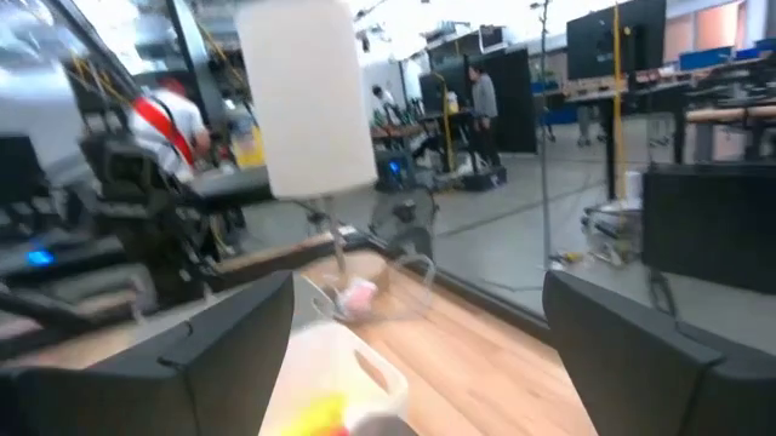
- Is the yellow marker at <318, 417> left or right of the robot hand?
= left
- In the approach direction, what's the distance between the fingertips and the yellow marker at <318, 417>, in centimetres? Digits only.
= 17.1
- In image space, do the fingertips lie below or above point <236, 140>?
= below
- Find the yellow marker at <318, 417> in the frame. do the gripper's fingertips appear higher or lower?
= higher
